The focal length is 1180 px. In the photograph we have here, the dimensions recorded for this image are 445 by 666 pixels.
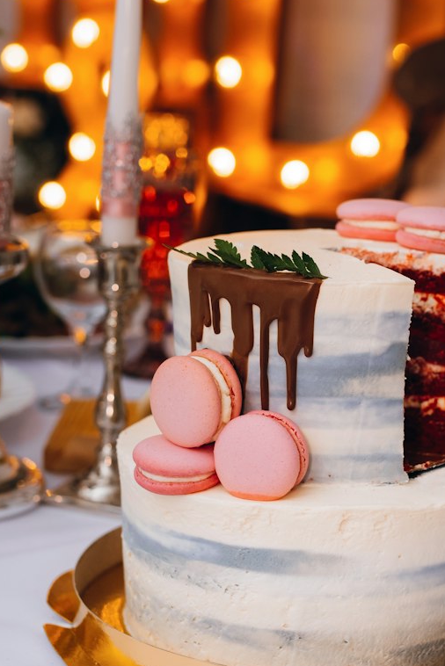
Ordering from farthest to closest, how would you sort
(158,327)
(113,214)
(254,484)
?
(158,327)
(113,214)
(254,484)

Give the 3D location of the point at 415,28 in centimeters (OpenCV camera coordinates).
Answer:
(46, -73, 280)

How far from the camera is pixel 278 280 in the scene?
28.9 inches

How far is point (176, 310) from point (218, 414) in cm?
11

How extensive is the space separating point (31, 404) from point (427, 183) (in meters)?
1.98

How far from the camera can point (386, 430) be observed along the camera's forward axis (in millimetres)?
769

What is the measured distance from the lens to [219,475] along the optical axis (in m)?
0.74

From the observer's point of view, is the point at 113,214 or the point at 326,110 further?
the point at 326,110

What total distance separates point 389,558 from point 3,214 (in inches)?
20.5

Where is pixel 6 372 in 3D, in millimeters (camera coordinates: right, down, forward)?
(-254, 47, 1385)

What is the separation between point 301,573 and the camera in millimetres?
749

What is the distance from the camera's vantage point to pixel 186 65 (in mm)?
3295

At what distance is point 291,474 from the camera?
0.73 metres

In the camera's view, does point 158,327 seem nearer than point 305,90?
Yes

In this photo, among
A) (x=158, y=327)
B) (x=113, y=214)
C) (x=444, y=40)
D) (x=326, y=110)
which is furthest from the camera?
(x=326, y=110)

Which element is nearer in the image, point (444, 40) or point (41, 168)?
point (444, 40)

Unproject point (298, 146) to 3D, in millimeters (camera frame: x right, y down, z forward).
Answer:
(197, -484, 3034)

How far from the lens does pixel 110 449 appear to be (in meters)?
1.12

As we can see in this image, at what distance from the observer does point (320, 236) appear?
896 mm

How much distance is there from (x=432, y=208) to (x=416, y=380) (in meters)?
0.12

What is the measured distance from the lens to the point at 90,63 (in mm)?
3514

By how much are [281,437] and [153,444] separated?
0.09 metres

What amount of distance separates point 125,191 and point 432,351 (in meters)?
0.39
